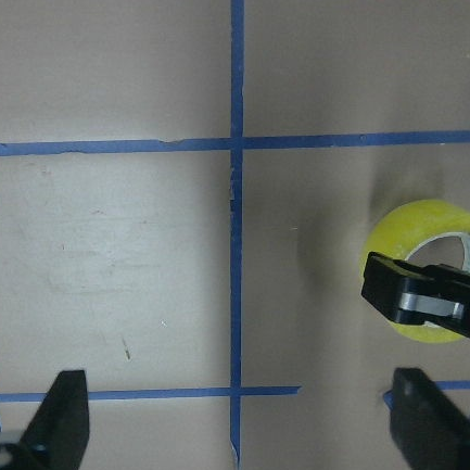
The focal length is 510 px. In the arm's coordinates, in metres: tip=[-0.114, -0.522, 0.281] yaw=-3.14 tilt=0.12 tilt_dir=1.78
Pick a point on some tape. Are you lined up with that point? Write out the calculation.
Tape: pixel (418, 223)
Where the gripper would land: (214, 196)
Gap right in the image ≈ 0.156 m
Gap up in the image ≈ -0.015 m
Image right, in the arm's axes = (cos(yaw), sin(yaw)) = (cos(-3.14), sin(-3.14)) = (-1.000, -0.002)
Image up, in the arm's axes = (-sin(yaw), cos(yaw)) = (0.002, -1.000)
Move = gap right × image right + gap up × image up = 0.156 × (-1.000, -0.002) + (-0.015) × (0.002, -1.000) = (-0.156, 0.015) m
Goal = tip + move = (-0.114, -0.522) + (-0.156, 0.015) = (-0.270, -0.507) m
Distance to move = √((-0.156)² + 0.015²) = 0.157 m
Lined up (within 0.02 m)? 0.157 ≥ 0.02, so no
